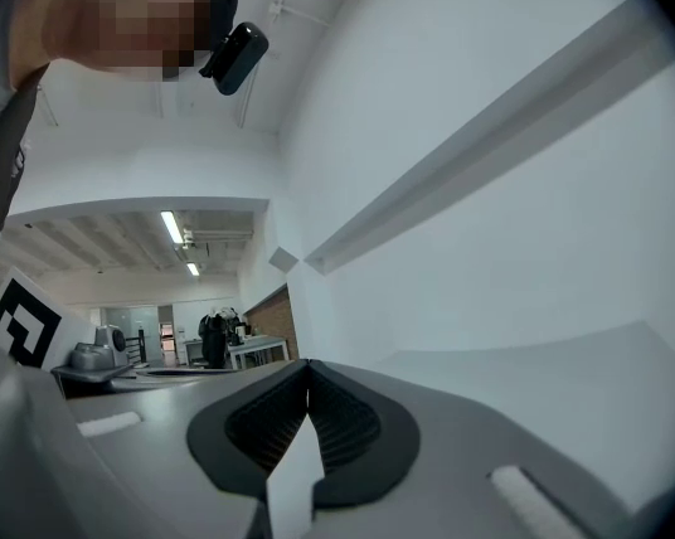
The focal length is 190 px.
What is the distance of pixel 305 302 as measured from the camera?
150.1 centimetres

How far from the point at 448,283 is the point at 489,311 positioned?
19.5 centimetres

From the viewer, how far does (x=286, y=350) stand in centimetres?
252.2

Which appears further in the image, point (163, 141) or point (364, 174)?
point (163, 141)

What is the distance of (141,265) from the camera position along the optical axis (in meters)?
4.087

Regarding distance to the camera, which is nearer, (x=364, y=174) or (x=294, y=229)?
(x=364, y=174)

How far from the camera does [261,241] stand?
3.046m

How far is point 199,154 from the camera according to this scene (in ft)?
4.502

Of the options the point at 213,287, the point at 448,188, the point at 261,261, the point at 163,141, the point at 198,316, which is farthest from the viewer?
the point at 213,287

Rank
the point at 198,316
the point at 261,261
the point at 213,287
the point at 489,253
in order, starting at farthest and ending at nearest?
the point at 213,287, the point at 198,316, the point at 261,261, the point at 489,253

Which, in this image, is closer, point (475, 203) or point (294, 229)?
point (475, 203)

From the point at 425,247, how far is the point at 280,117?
6.887 ft

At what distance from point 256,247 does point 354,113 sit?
9.892 ft

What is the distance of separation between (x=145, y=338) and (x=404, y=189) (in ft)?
24.568

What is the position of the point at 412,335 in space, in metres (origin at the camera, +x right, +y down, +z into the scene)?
(0.385, 0.334, 0.924)

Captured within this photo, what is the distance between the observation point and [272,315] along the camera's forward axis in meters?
3.141

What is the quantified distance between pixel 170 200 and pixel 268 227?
924 mm

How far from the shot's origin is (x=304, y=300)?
1.524 m

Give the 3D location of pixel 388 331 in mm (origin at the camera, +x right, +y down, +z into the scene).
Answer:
(295, 354, 1056)

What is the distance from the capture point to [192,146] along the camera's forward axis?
1.343m

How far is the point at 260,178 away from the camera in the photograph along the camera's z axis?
5.429 feet

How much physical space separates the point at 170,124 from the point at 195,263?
403.9cm

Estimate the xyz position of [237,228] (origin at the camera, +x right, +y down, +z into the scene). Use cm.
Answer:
(-211.1, -87.6, 364.8)
